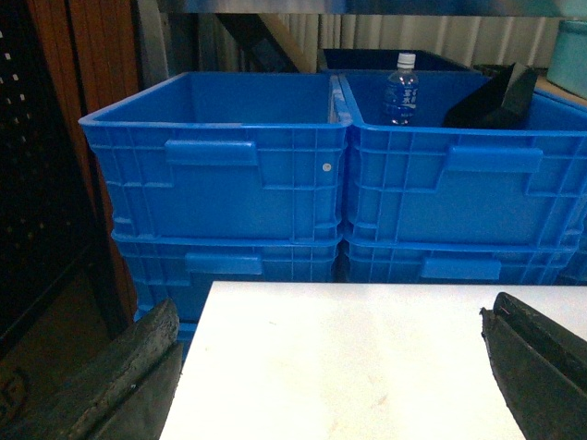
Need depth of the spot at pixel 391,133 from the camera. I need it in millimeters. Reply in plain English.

The z-distance from the camera to the spot at pixel 391,133 is 411 mm.

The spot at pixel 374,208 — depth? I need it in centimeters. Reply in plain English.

The camera is separated from the spot at pixel 374,208 by 46.6 cm.

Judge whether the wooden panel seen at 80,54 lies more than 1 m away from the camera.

Nope.

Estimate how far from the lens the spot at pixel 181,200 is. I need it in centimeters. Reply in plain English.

The spot at pixel 181,200 lies at roughly 46.4 cm from the camera.

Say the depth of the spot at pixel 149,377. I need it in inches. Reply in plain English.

The spot at pixel 149,377 is at a depth of 3.2 in.

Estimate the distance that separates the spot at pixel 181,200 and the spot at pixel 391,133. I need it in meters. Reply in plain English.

From the spot at pixel 181,200 to the spot at pixel 391,133 it is 0.262 m.

